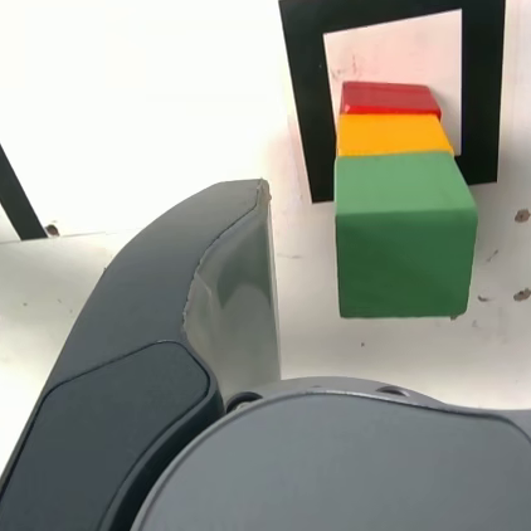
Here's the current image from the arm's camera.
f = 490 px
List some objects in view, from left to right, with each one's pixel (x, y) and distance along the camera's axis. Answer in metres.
- yellow block: [357, 135]; 0.188 m
- red block: [357, 97]; 0.217 m
- green block: [407, 223]; 0.143 m

